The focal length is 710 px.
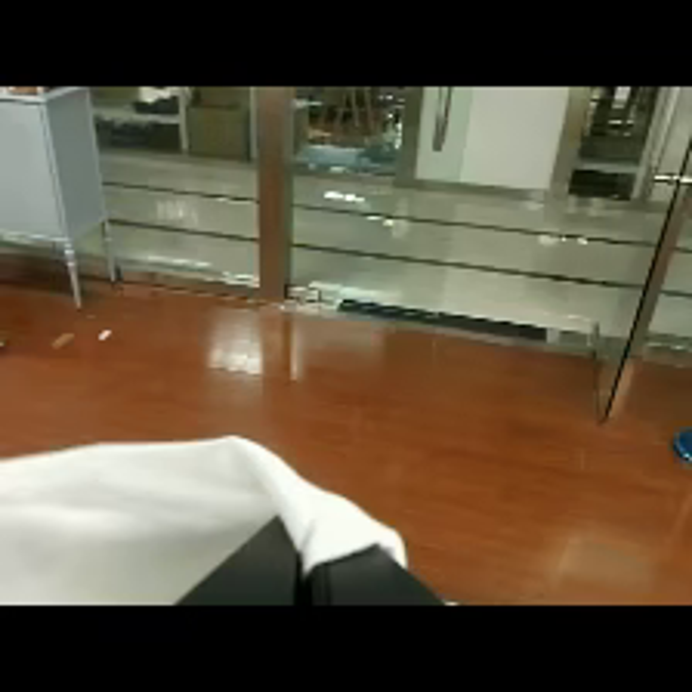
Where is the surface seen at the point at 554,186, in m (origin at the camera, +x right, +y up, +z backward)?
(0.588, 0.458, -1.642)

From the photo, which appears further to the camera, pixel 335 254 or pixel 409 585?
pixel 335 254

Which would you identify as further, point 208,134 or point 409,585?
point 208,134

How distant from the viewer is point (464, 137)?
65.23 inches

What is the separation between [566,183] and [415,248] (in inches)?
15.27

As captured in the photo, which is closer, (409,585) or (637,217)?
(409,585)

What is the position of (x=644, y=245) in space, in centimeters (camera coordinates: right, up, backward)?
(79.6, 32.2, -164.5)

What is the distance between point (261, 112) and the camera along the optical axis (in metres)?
1.732

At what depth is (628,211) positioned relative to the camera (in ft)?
5.288

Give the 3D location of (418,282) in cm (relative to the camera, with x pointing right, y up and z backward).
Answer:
(31.3, 27.0, -187.4)

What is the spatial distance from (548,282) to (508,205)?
223 mm

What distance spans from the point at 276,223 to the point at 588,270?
790mm

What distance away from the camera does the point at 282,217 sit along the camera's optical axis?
185.7 centimetres

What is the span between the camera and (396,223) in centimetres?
181.0

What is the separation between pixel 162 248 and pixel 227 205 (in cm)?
25.5

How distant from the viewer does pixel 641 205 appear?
1.596 metres

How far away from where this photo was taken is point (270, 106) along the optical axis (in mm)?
1717

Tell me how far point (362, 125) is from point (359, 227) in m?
0.254

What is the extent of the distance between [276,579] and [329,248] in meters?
1.807

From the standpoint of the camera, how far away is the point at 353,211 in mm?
1829

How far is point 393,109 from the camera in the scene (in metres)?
1.673
